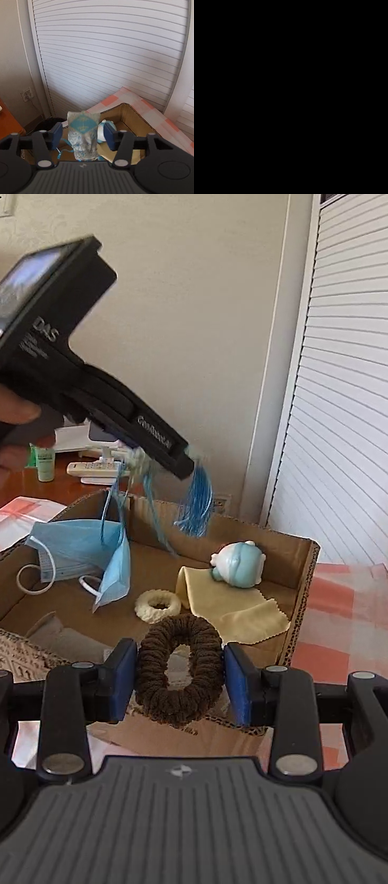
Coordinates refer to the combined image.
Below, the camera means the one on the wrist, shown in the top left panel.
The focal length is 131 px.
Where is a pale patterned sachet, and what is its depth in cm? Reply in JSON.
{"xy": [83, 134], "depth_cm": 13.3}
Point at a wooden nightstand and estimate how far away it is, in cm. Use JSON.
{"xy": [2, 127], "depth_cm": 41.6}
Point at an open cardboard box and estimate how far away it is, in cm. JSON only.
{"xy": [133, 115], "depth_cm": 27.9}
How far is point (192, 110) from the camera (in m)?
0.281
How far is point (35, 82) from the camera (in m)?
0.866
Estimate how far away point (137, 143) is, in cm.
8.7
